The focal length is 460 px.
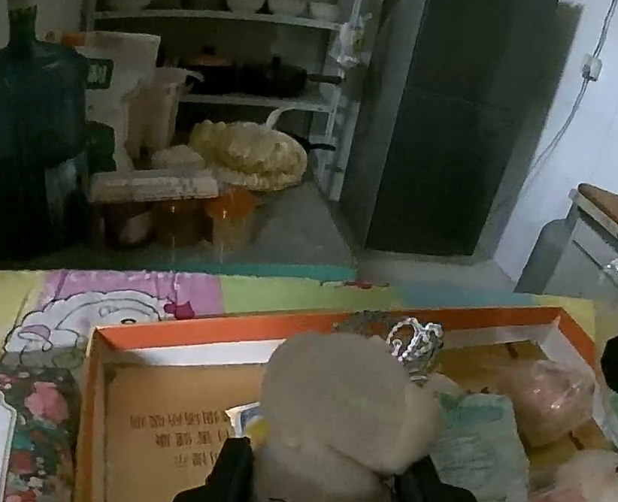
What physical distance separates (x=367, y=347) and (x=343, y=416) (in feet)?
0.07

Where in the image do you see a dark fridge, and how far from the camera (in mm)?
(452,92), 1684 mm

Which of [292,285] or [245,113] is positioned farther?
[245,113]

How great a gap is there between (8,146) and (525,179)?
79.80 inches

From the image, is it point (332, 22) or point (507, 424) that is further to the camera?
point (332, 22)

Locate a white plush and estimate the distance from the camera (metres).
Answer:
(602,482), 0.155 metres

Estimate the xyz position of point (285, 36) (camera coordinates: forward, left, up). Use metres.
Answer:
(1.871, 0.108, 0.949)

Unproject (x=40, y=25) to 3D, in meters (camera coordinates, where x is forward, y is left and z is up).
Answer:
(1.036, 0.749, 0.673)

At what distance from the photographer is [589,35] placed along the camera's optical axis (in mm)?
1540

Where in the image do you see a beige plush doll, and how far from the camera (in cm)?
[339, 430], 10.3 cm

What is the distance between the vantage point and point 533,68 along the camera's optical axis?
167.2 centimetres

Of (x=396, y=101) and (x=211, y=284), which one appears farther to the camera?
(x=396, y=101)

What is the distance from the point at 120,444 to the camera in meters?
0.18

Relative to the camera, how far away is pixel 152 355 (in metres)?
0.22

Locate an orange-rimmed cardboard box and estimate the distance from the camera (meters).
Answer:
(211, 332), 0.222 meters

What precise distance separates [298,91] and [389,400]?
1873 millimetres

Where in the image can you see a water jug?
(23, 122)

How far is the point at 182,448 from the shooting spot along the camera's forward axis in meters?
0.18

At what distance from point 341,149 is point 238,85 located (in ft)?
2.05

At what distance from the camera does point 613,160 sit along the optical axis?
1470mm

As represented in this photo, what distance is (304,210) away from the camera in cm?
109.0

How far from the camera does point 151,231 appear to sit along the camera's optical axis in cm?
86.0
